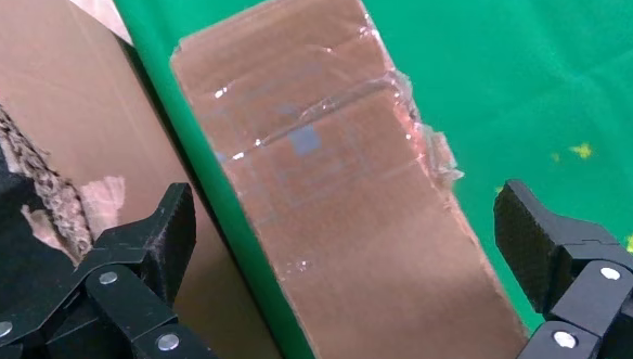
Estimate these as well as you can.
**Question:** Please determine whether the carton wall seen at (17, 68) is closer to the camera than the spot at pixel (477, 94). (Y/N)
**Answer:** Y.

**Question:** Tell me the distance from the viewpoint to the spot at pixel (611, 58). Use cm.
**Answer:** Around 31.7 cm.

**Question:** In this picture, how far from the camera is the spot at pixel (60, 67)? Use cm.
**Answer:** Around 19.5 cm.

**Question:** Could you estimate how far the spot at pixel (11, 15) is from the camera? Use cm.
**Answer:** Around 17.4 cm.

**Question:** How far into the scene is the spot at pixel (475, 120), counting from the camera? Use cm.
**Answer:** Around 32.0 cm.

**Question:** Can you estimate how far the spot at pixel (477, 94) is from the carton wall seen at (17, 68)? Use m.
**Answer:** Around 0.265 m.

